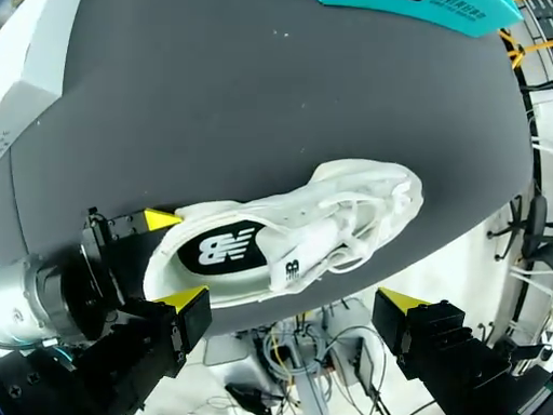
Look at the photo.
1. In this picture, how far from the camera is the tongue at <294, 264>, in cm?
14.7 cm
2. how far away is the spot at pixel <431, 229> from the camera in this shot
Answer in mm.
293 mm
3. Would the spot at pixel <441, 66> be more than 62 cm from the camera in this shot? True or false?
false
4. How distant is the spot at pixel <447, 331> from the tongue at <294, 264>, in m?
0.104 m
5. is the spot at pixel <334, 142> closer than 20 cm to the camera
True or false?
false
